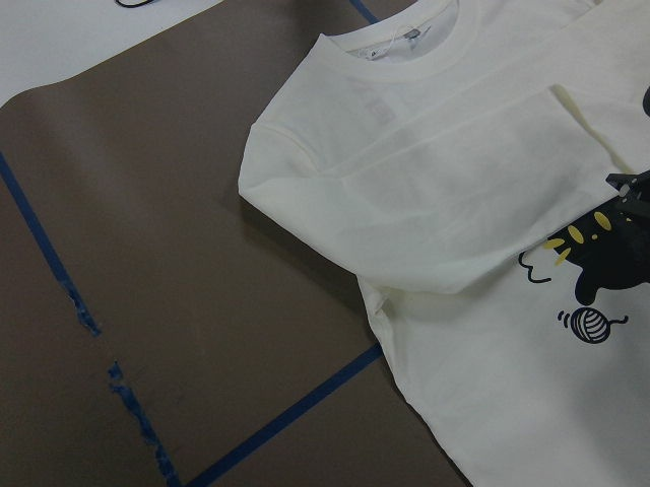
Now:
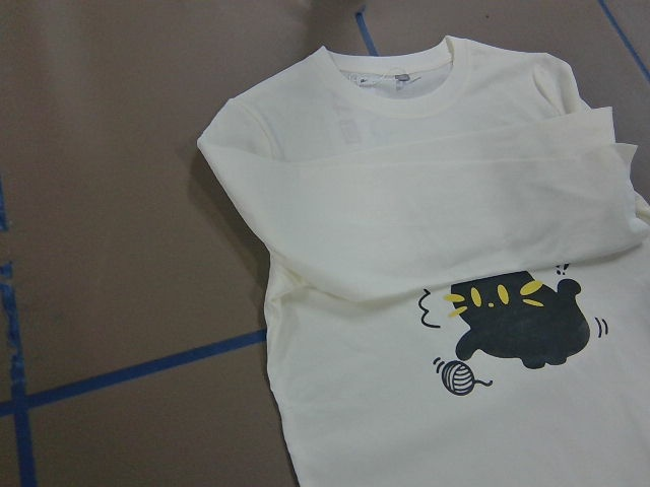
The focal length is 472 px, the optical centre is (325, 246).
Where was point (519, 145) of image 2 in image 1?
[559, 57]
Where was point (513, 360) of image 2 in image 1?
[640, 287]
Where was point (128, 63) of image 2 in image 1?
[143, 128]
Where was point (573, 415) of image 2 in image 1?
out of view
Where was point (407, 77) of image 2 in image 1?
[417, 32]
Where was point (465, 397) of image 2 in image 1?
[605, 342]
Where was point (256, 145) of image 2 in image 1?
[296, 162]
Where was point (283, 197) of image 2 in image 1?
[343, 204]
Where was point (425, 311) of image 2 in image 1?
[529, 269]
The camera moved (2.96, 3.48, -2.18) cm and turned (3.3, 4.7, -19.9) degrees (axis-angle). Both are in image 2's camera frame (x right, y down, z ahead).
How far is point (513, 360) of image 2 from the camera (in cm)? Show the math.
Same point in image 1: (640, 287)
Lens distortion: small
Corrected for the turn = (640, 287) rotated by (-3.3, -4.7, 19.9) degrees = (556, 406)
Parallax in y = 406 - 360 = 46 px
Pixels from centre = 406 - 246 = 160 px
Depth = (focal length × move down - pixels from centre × move ahead) / parallax = (472 × 3.48 - 160 × (-2.18)) / 46 = (1642.56 - (-348.8)) / 46 = 1991.36 / 46 = 43.3 cm
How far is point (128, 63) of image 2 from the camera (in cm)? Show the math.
Same point in image 1: (143, 128)
Lens distortion: small
Corrected for the turn = (143, 128) rotated by (-3.3, -4.7, 19.9) degrees = (149, 91)
Parallax in y = 91 - 63 = 28 px
Pixels from centre = 91 - 246 = -155 px
Depth = (focal length × move down - pixels from centre × move ahead) / parallax = (472 × 3.48 - (-155) × (-2.18)) / 28 = (1642.56 - 337.9) / 28 = 1304.66 / 28 = 46.6 cm
